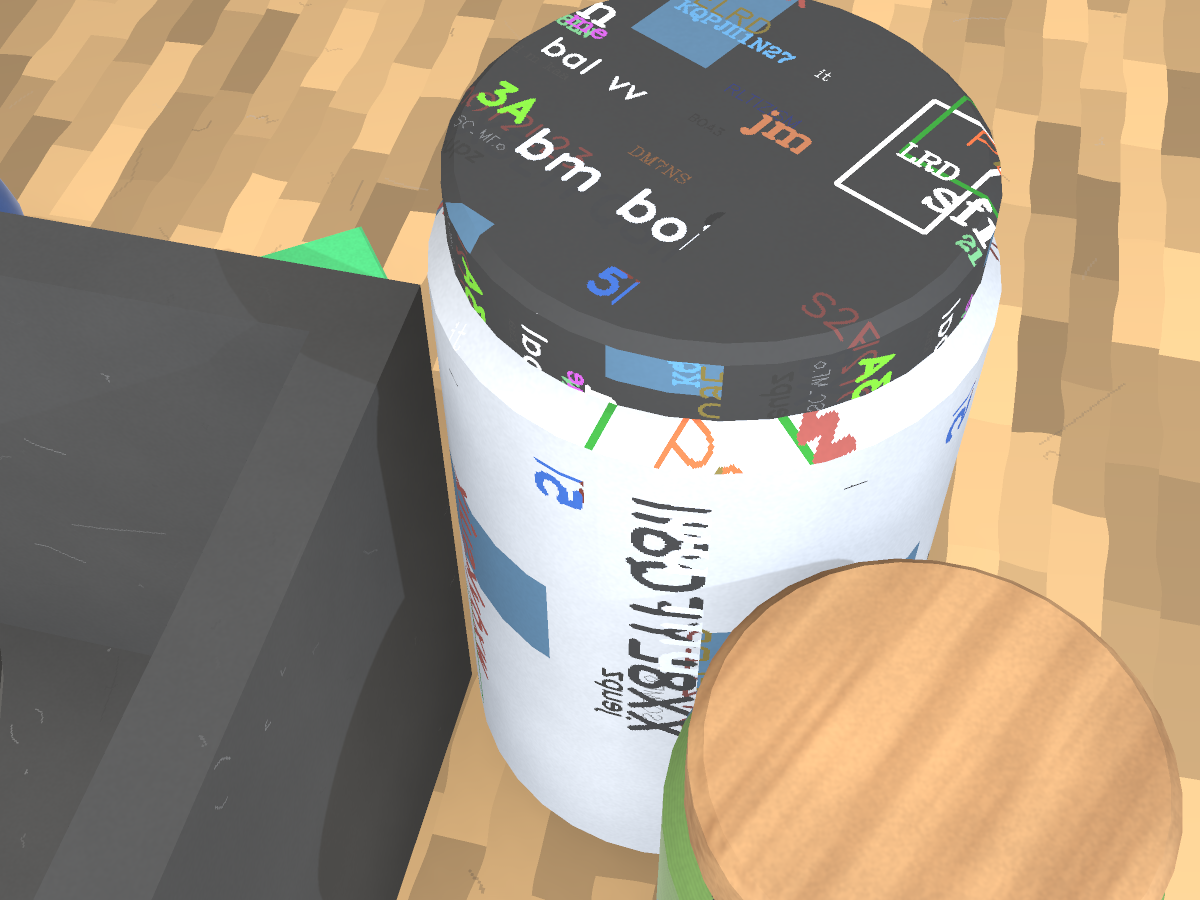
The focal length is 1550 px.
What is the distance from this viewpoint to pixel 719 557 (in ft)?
0.731

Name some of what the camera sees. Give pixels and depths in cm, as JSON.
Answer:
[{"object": "jar", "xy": [693, 353], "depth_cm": 19.5}]

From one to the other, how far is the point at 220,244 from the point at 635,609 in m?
0.227

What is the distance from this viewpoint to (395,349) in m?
0.235

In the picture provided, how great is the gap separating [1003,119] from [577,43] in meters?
0.251

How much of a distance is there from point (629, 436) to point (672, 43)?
65 mm

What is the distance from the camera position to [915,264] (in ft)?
0.668

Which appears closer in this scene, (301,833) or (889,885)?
(889,885)

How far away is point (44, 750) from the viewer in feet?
1.055

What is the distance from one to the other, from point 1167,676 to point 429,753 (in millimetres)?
160

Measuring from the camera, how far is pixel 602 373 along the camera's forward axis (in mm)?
202

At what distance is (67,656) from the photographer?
33.6cm

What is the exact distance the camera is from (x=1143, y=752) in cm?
20.2

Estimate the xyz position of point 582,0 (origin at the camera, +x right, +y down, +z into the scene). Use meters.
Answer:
(-0.006, -0.141, 0.487)

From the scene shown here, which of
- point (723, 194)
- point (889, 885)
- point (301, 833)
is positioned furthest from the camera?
point (301, 833)

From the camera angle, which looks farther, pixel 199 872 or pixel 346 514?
pixel 346 514

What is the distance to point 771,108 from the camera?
0.733ft

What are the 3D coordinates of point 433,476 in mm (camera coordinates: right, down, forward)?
(-29, 5, 272)
